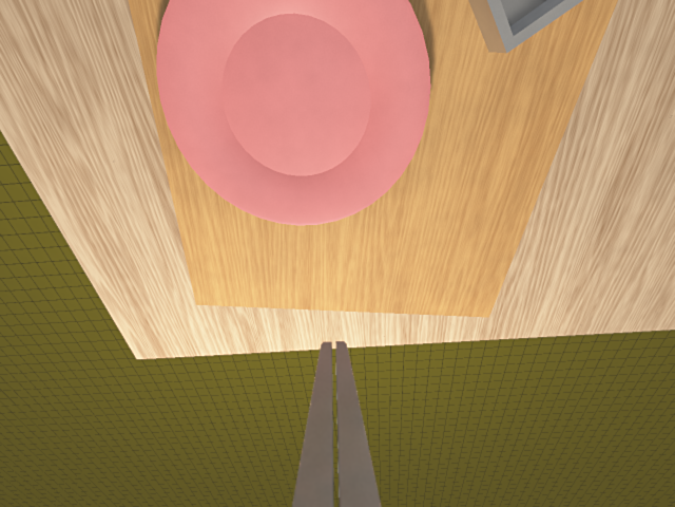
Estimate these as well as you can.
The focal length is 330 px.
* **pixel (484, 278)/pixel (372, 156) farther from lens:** Pixel (484, 278)
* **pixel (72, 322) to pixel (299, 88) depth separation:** 110.5 cm
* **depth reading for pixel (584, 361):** 150.7 cm
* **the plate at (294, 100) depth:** 27.4 cm
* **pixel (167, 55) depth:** 24.8 cm
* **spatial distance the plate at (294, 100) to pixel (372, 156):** 8.0 cm
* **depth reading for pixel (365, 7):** 23.5 cm
